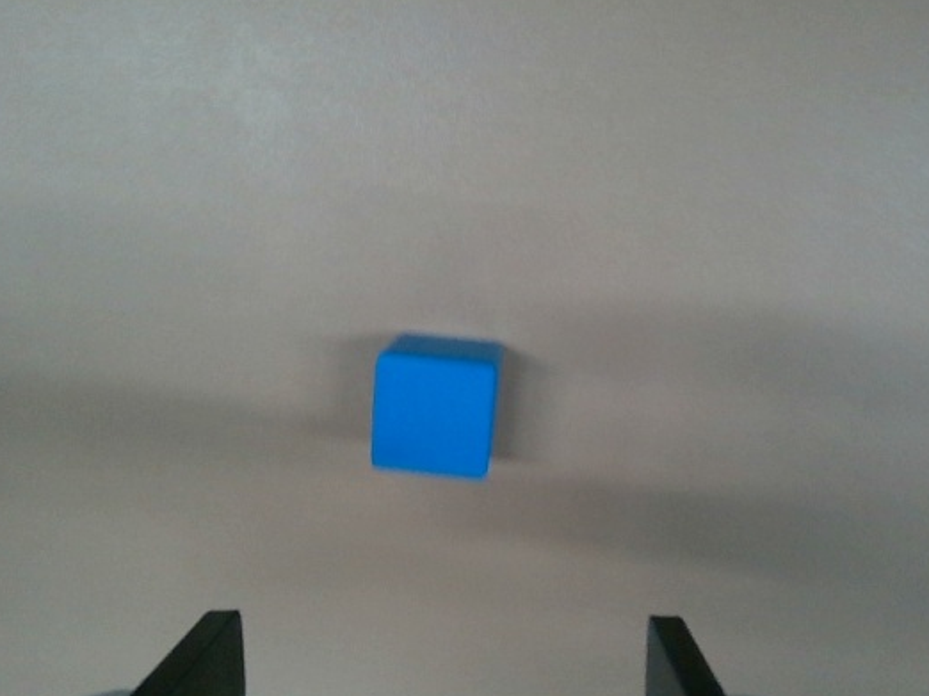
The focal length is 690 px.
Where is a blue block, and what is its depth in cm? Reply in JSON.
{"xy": [435, 383], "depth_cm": 27.4}
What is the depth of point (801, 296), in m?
0.307
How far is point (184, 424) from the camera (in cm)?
33.5
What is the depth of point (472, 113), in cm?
29.4
